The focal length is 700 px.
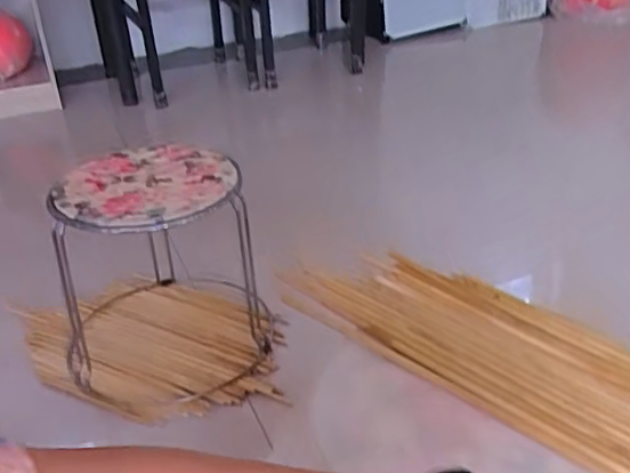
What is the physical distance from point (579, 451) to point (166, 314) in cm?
92.7

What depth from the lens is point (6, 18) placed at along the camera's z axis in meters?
2.247

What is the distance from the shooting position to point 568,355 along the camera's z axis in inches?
27.05

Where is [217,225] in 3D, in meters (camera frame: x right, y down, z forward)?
(-0.185, -0.021, 1.340)

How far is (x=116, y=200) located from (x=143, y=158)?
14.2 centimetres

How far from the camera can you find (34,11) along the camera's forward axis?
2385mm

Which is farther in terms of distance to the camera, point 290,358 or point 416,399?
point 290,358

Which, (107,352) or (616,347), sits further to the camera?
(107,352)

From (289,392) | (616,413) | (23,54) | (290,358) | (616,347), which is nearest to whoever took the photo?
(616,413)

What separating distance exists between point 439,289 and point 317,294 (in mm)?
143

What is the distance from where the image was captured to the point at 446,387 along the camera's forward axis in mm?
657

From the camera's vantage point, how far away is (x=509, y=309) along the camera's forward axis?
75.9 centimetres

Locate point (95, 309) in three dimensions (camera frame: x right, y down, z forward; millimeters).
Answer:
(-427, 141, 1378)

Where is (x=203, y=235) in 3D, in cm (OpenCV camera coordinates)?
(-21.6, -0.1, 136.7)

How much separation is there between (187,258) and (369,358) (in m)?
0.771

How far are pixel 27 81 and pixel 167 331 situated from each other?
1.504 m

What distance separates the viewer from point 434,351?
706 mm

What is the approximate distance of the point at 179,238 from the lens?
54.16 inches

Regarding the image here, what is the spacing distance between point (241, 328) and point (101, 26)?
1.805m

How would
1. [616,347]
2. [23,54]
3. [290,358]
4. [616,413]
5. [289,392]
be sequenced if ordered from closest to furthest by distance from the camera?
[616,413] < [616,347] < [289,392] < [290,358] < [23,54]

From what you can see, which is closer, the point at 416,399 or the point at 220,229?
the point at 416,399

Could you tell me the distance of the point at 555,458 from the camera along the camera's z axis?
1.968 feet

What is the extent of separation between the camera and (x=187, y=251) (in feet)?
4.587
